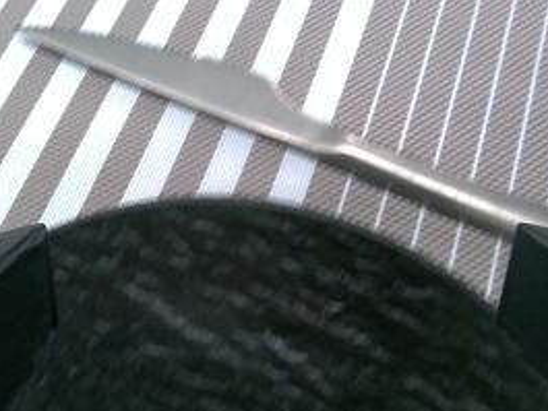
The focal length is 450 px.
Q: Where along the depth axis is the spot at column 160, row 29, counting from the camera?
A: ~0.167m.
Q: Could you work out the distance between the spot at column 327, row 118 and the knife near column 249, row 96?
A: ~0.029m.
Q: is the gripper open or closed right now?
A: it's open
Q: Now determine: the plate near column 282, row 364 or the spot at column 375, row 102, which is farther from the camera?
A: The spot at column 375, row 102.
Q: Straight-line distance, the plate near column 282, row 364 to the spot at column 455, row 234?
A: ~0.070m.
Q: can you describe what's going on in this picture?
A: a silver metal knife is lying diagonally on a grey-brown surface with white stripes. below it is a big dark rounded thing with lighter streaks across it, maybe a plate. black gripper fingers poke in at the left and right edges, and the picture is a bit blurry.
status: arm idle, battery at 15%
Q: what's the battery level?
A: 15%
